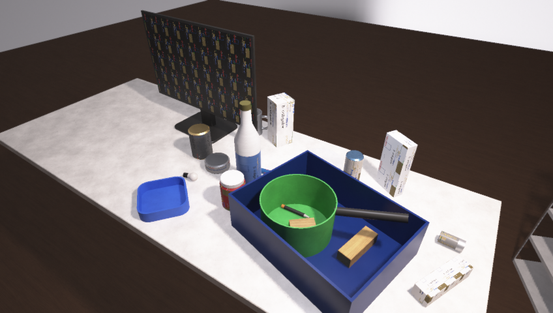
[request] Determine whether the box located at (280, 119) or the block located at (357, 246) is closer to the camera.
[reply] The block.
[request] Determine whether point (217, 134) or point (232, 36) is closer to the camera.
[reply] Point (232, 36).
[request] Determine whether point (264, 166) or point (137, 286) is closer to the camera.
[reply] Point (264, 166).
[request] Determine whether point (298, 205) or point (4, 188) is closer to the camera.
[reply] Point (298, 205).
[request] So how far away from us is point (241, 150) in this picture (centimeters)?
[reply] 93.0 cm.
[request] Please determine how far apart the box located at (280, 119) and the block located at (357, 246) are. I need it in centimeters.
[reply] 53.5 cm.
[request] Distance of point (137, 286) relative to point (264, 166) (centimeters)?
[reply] 83.7 cm.
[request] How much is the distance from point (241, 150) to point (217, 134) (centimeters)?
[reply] 39.2 cm.
